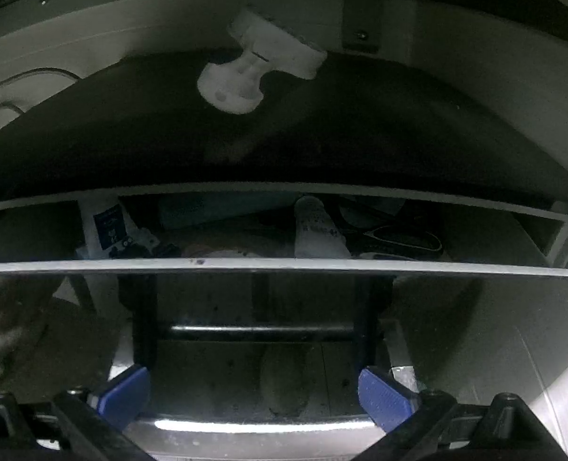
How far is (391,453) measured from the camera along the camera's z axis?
0.06 m

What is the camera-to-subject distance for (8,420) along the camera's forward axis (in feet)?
0.19

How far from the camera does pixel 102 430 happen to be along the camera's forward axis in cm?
6.2

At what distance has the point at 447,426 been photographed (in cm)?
7.7

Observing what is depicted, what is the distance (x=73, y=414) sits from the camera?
0.07 m

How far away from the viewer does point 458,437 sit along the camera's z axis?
7.9cm

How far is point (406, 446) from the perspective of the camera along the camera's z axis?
0.06 m
